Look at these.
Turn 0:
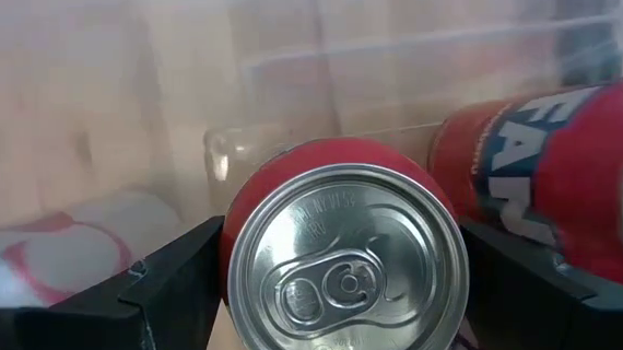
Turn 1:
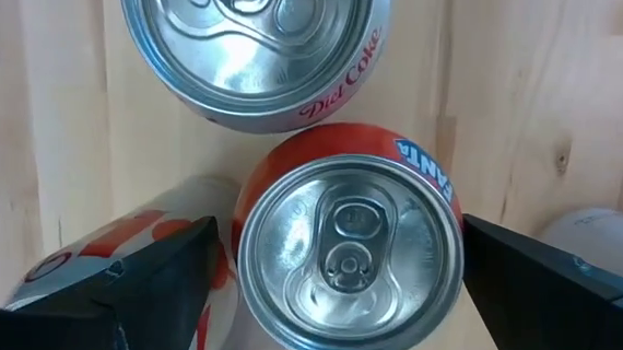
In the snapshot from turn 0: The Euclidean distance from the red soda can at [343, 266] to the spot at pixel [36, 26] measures 228 mm.
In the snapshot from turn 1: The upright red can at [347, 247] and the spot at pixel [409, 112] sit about 126 mm from each other.
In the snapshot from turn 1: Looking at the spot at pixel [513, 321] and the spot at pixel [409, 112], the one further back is the spot at pixel [409, 112].
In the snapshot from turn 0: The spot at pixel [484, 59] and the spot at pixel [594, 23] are 72 mm apart.
